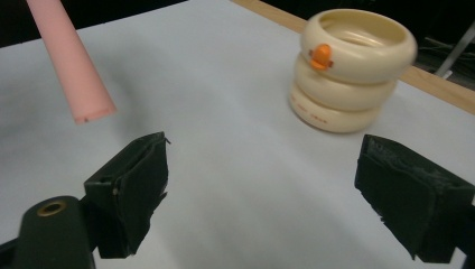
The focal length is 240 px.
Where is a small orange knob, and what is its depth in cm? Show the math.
Location: (320, 63)
Edge pixels: (321, 45), (321, 70)
Apparent size = 70 - 45 = 25 px
Real size ~ 2.1 cm
Distance from the camera = focal length * real size / apparent size = 240 * 2.1 / 25 = 20.2 cm
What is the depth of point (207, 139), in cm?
25.5
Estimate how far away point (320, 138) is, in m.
0.262
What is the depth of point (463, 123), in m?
0.285
